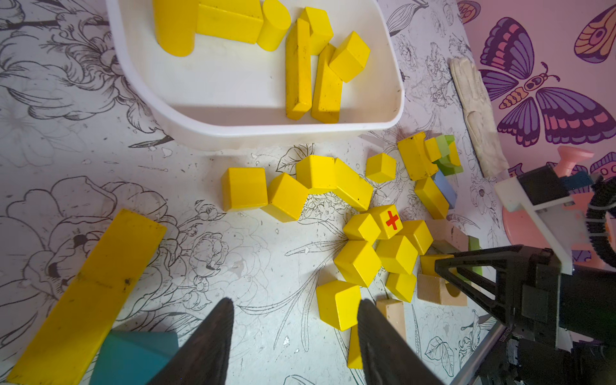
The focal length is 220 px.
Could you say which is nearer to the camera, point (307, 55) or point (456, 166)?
point (307, 55)

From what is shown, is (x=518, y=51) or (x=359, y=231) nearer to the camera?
(x=359, y=231)

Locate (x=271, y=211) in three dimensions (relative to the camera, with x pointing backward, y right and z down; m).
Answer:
(-0.194, -0.023, 0.019)

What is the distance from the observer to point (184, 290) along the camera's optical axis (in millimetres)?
161

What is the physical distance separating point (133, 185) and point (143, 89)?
0.076 meters

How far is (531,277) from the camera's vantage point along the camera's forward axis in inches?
7.73

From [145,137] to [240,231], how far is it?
3.94 inches

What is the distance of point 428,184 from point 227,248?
0.286 meters

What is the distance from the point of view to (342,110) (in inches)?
10.58

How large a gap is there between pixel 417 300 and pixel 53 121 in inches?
15.30

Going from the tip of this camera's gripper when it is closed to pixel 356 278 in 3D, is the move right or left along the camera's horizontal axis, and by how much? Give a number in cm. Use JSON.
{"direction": "right", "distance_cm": 5.7}

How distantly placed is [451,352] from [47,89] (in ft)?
1.606

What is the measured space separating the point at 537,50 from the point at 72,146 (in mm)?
798

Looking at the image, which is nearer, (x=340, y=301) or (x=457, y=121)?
(x=340, y=301)

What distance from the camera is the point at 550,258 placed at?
0.194 meters

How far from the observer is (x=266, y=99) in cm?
21.9

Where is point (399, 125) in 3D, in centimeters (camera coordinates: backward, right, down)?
(-33.0, 15.5, -9.1)

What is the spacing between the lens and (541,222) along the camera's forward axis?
206mm

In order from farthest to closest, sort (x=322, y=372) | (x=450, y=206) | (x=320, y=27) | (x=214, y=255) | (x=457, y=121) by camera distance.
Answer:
(x=457, y=121) → (x=450, y=206) → (x=320, y=27) → (x=322, y=372) → (x=214, y=255)

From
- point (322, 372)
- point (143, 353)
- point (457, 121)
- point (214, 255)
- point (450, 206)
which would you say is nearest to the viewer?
point (143, 353)

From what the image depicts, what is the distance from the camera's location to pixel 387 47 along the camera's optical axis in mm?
235

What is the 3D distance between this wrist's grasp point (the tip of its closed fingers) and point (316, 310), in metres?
0.130

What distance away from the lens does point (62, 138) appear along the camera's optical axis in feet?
0.471

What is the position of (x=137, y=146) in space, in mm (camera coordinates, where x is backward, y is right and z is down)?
(-163, -121, -30)

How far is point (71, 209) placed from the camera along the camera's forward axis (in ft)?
0.458

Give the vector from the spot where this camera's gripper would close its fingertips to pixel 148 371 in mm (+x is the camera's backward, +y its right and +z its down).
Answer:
(-27, -85, 47)

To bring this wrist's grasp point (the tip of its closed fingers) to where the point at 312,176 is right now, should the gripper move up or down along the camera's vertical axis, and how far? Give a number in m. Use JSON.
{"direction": "up", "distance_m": 0.061}
